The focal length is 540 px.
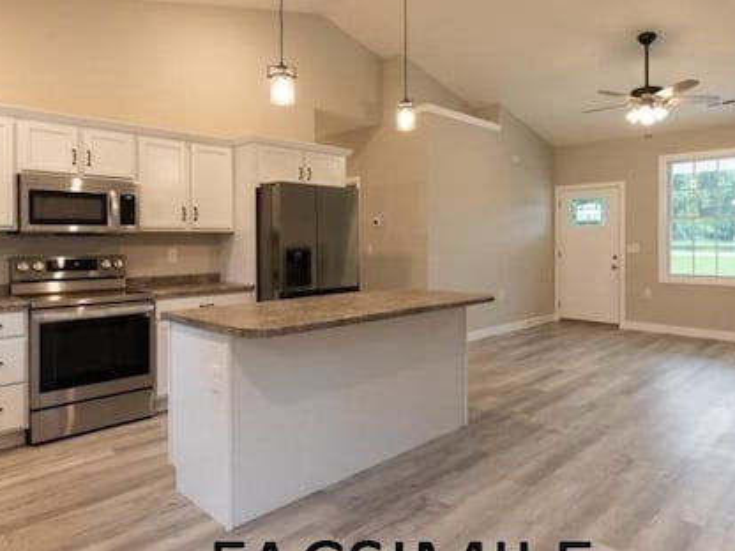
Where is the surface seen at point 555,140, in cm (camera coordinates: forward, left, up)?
(799, -281, 201)

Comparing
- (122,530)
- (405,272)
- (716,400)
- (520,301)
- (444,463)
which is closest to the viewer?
(122,530)

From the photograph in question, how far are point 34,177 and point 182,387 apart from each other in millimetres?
1899

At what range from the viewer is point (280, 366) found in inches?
103

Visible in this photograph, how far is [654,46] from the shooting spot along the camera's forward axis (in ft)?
17.2

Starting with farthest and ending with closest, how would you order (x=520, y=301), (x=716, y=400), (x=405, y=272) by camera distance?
1. (x=520, y=301)
2. (x=405, y=272)
3. (x=716, y=400)

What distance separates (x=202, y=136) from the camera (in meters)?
4.45

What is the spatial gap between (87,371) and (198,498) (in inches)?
58.1

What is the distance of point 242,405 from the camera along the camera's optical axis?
2.48 metres

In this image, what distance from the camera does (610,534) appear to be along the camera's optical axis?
2.38 m

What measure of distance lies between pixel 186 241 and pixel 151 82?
1.32m

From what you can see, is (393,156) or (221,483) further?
(393,156)

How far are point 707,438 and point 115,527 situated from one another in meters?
3.45

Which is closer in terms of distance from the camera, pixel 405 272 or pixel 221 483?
pixel 221 483

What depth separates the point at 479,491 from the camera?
279 centimetres

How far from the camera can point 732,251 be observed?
673 cm

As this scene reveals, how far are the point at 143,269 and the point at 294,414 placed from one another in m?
2.41

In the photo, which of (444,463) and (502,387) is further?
(502,387)

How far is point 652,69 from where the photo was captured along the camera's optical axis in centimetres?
564

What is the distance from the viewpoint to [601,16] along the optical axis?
4.91 m

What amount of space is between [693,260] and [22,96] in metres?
7.51

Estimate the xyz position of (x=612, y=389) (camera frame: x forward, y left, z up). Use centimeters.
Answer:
(457, -208, -96)

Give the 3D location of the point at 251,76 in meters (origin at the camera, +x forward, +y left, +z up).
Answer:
(5.03, 1.06, 1.84)
